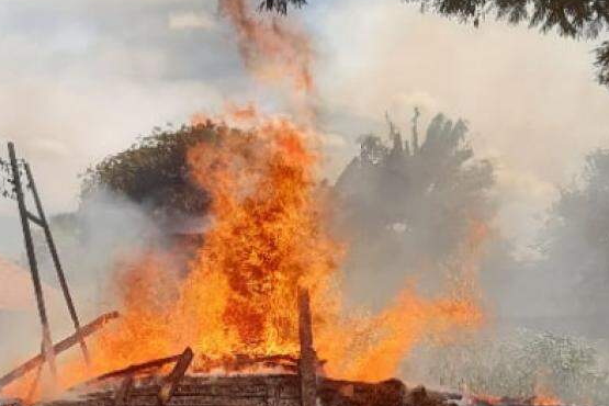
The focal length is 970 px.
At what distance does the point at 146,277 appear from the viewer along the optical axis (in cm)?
3351

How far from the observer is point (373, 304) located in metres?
38.1

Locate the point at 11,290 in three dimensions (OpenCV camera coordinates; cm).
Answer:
(-1091, 324, 3498)

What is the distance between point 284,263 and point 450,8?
10.3 meters

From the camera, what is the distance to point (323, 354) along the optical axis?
1731 cm

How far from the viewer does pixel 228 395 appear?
41.9ft

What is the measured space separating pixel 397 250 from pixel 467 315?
17043 mm

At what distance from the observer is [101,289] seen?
3598 cm

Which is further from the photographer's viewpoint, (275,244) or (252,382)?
(275,244)

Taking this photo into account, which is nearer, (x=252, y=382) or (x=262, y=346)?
(x=252, y=382)

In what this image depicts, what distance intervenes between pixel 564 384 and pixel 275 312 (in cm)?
1245

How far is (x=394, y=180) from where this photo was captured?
4189 centimetres

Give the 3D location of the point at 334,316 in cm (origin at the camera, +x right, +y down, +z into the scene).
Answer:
(59, 232, 1984)

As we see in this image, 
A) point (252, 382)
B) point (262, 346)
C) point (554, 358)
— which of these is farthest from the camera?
point (554, 358)

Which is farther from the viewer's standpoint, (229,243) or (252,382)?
(229,243)

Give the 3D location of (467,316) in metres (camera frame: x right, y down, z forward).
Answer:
(3.79, 2.68, 23.21)

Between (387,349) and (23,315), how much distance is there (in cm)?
1985

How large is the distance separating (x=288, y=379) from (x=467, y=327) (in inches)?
619

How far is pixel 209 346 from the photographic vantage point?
56.9 feet

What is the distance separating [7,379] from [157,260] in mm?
19555

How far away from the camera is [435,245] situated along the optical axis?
134ft

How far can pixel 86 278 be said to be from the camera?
4006 centimetres

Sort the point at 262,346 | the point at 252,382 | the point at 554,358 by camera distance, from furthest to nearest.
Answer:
the point at 554,358 > the point at 262,346 > the point at 252,382
